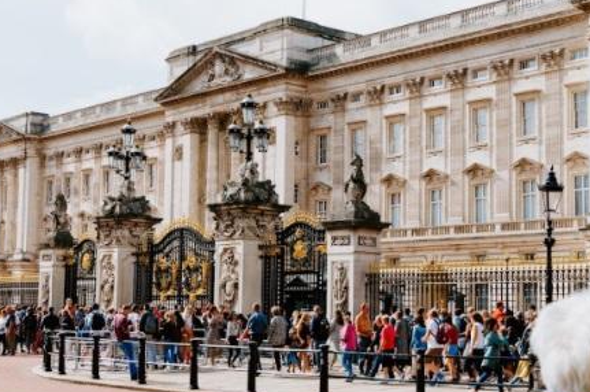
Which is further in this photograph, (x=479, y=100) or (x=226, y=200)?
(x=479, y=100)

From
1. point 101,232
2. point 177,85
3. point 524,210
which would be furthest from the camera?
point 177,85

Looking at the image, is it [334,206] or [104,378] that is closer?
[104,378]

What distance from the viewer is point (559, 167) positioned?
53187 millimetres

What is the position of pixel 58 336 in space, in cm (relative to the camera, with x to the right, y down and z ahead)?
(-567, 336, 2564)

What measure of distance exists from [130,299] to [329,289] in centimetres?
779

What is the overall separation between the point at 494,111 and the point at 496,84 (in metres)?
1.42

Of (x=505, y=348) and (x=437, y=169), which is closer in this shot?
(x=505, y=348)

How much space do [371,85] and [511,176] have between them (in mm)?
10808

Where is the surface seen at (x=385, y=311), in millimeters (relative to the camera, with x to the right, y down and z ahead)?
(2229, 2857, 26662)

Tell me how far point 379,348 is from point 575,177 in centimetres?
3221

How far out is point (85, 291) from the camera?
113 feet

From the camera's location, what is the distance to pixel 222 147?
68.8 m

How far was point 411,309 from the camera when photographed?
3077 centimetres

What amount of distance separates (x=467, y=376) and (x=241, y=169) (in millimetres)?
8166

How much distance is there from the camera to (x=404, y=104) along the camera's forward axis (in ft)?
198

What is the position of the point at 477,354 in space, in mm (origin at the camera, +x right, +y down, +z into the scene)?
(3771, 3278, 22416)

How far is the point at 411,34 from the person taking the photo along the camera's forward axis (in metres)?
59.9

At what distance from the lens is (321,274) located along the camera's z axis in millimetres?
27239

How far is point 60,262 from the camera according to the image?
3487 cm

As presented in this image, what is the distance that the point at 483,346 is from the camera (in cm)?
2236

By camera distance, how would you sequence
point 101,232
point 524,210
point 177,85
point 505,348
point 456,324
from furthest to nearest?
point 177,85 → point 524,210 → point 101,232 → point 456,324 → point 505,348

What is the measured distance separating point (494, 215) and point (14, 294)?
25748mm
